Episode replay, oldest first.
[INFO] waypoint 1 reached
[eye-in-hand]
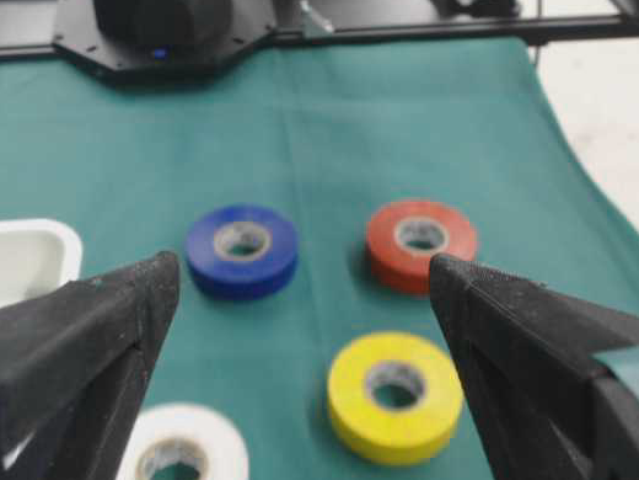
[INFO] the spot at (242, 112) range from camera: 0.657m.
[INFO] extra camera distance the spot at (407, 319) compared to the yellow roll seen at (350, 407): 0.075m.
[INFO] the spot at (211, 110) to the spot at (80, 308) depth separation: 0.540m.
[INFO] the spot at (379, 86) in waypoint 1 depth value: 0.696m.
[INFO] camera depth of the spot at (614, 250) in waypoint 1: 0.549m.
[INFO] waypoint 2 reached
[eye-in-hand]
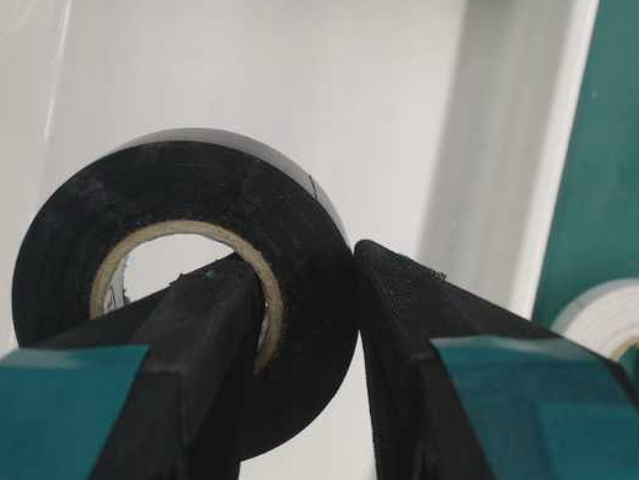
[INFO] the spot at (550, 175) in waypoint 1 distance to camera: 0.611m.
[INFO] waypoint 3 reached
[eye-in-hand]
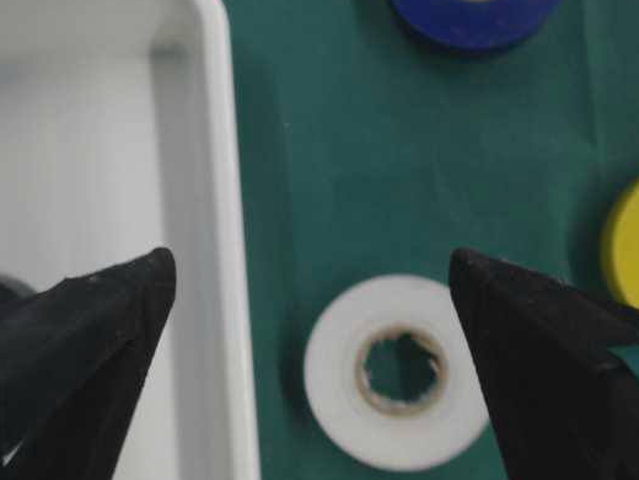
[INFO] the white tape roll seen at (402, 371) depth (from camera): 0.327m.
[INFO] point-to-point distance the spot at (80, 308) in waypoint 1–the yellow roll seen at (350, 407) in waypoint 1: 0.315m.
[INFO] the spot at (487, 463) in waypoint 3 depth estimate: 0.324m.
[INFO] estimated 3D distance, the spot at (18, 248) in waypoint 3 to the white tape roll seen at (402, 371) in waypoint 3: 0.175m.
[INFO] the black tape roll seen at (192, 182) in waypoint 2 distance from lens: 0.138m.
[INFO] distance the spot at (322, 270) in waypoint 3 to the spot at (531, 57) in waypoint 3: 0.125m.
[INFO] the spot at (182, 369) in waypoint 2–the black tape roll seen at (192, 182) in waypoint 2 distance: 0.052m.
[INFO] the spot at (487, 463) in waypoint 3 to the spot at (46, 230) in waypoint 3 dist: 0.212m.
